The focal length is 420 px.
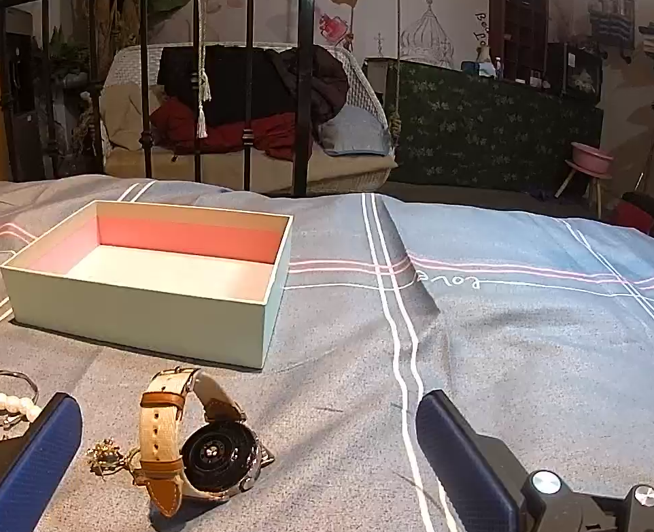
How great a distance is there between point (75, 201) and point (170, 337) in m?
0.29

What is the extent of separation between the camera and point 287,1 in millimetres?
2229

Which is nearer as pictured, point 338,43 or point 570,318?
point 570,318

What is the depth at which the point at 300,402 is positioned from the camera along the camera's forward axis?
8.80 inches

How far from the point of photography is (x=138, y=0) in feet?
5.38

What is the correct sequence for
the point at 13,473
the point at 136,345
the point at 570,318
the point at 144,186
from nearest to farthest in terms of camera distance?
the point at 13,473 < the point at 136,345 < the point at 570,318 < the point at 144,186

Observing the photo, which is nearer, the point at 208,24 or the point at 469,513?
the point at 469,513

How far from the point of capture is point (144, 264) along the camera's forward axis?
14.19 inches

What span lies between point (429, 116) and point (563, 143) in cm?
115.8

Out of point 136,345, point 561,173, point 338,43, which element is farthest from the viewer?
point 561,173

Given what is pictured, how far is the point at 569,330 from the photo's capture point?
0.30 metres

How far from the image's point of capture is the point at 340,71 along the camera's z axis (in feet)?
5.73

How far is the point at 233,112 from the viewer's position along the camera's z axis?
1.46 m

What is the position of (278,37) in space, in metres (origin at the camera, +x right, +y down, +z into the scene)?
(-0.246, -1.424, 2.319)

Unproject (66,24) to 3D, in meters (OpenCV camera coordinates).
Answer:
(-1.369, -1.386, 1.709)

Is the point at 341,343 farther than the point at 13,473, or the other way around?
the point at 341,343

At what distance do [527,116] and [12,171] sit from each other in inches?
112.09

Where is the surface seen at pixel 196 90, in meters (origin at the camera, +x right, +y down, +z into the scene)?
(-0.265, -0.380, 0.808)

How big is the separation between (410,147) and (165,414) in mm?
2461

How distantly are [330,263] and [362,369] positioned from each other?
15.7 centimetres

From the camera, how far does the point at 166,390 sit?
5.70 inches

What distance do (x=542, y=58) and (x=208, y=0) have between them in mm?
2434

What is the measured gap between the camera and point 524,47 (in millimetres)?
2570
